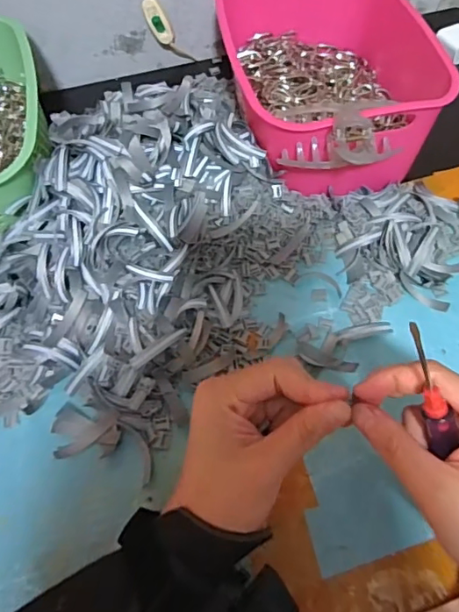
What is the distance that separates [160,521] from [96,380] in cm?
15.6

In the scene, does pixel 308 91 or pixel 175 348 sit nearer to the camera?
pixel 175 348

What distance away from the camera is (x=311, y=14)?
55.5 centimetres

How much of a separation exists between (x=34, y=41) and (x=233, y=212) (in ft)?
1.127

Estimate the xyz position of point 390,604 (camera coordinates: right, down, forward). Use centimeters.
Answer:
(10.3, 17.9, 35.6)

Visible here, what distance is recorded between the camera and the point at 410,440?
0.277m

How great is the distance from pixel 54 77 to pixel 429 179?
475 mm

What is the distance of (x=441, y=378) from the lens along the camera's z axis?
273 millimetres

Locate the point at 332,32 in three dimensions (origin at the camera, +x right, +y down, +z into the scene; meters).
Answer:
(0.126, -0.337, 0.566)

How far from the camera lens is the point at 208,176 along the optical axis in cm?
47.4

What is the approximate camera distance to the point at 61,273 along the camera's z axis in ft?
1.474

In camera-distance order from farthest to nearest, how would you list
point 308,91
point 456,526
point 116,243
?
point 308,91, point 116,243, point 456,526

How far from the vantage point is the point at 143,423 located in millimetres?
420

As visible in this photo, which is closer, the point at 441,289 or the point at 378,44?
the point at 441,289

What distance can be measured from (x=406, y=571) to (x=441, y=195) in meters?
0.327

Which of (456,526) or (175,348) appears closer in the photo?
(456,526)

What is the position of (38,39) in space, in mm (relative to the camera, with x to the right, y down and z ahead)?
(-226, -320, 576)

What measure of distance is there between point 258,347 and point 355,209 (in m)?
0.163

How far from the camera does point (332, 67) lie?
21.49 inches

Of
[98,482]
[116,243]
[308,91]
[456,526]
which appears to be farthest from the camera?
[308,91]

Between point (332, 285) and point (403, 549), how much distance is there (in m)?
0.201

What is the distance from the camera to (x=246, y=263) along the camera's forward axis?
471 mm

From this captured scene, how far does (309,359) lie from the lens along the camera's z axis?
0.428 metres
